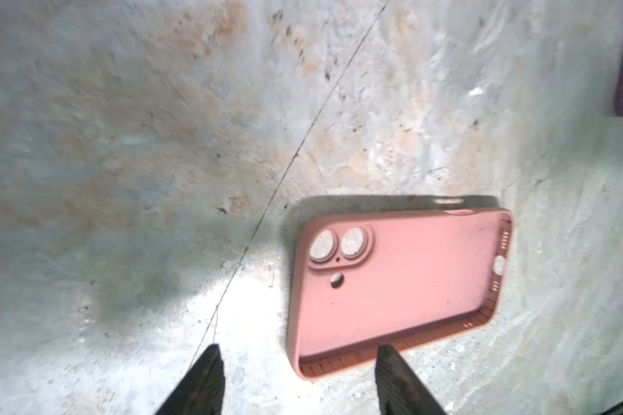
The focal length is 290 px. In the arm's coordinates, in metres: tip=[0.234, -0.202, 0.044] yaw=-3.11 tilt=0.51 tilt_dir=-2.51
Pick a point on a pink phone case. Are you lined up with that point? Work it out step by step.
Pink phone case: pixel (407, 290)
Spot straight below the gripper: (258, 299)
Error right in the picture ~ 0.086 m
Error up in the picture ~ -0.015 m (as if seen from straight overhead; perspective puts the point's pixel above the landing spot)
Picture right, in the arm's axes = (cos(yaw), sin(yaw)) = (cos(-3.11), sin(-3.11)) = (-1.000, -0.032)
Picture up, in the arm's axes = (-sin(yaw), cos(yaw)) = (0.032, -1.000)
Move = error right * picture right + error up * picture up = 0.086 * (-1.000, -0.032) + (-0.015) * (0.032, -1.000) = (-0.086, 0.012) m
New position = tip + move = (0.234, -0.202) + (-0.086, 0.012) = (0.148, -0.190) m
Distance to move = sqrt((-0.086)**2 + 0.012**2) = 0.087 m
Lined up (within 0.02 m)? 0.087 >= 0.02, so no
